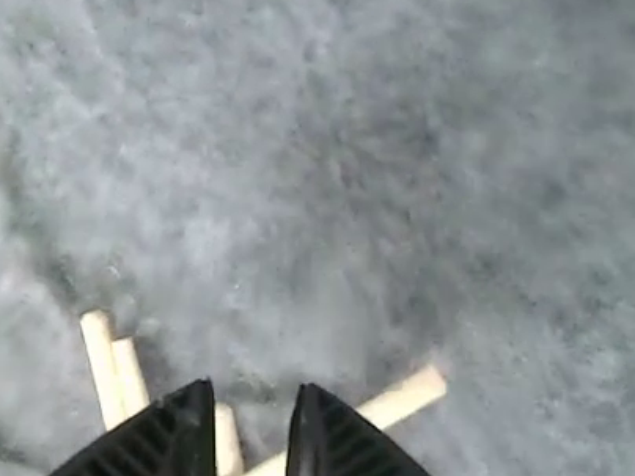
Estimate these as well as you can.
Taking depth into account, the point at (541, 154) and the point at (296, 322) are 2 inches apart.
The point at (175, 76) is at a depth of 6 inches.
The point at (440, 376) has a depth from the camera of 6 inches.
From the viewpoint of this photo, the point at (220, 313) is 6 inches away.
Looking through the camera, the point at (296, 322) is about 6 inches away.
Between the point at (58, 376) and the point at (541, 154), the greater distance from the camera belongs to the point at (58, 376).
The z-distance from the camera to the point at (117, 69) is 6 inches.
